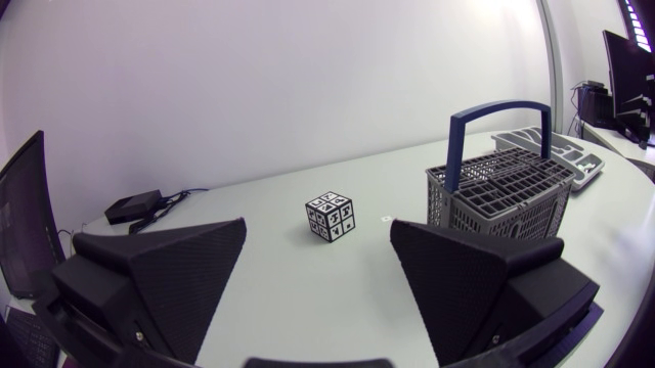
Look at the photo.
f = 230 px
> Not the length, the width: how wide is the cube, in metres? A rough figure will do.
About 0.09 m across.
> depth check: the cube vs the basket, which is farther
It's the cube.
